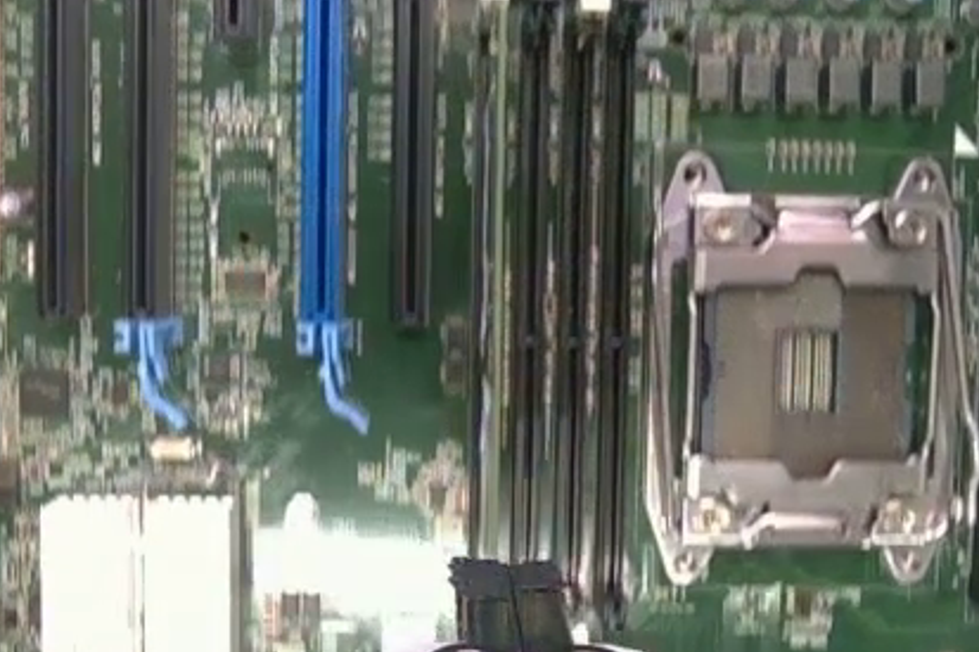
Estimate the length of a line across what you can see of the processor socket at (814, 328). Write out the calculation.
Physical span ~ 8.4 cm
Edge pixels: (814, 195), (814, 546)
Apparent span = 546 - 195 = 351 px
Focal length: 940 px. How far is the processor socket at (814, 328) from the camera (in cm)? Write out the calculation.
Depth = focal length * physical span / apparent span = 940 * 8.4 / 351 = 22.5 cm
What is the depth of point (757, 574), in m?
0.230
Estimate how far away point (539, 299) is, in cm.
22.4
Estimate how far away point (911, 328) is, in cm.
22.6
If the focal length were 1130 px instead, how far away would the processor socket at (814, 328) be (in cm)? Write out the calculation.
Depth = focal length * physical span / apparent span = 1130 * 8.4 / 351 = 27.0 cm
